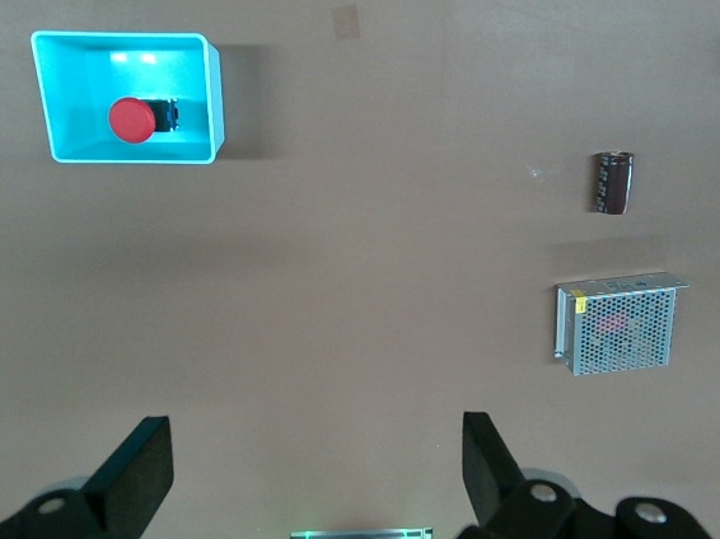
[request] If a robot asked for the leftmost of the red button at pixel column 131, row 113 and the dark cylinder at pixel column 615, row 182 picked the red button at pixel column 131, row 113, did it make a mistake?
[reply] no
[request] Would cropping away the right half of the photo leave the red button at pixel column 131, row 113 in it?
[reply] yes
